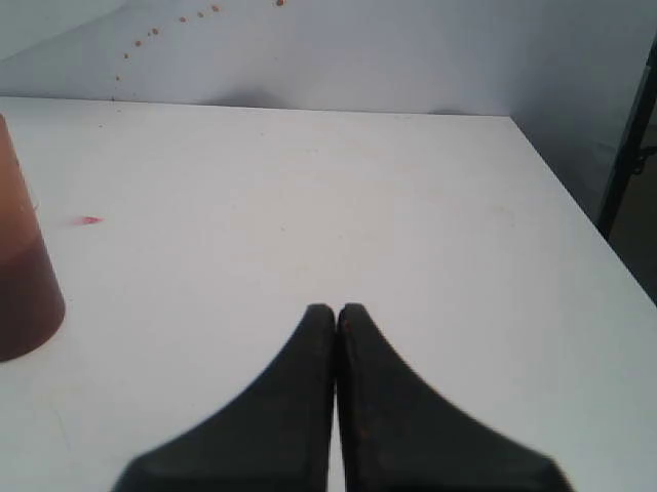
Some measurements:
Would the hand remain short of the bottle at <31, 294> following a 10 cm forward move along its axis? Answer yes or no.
yes
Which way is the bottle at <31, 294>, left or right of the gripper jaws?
left
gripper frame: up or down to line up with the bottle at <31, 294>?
down
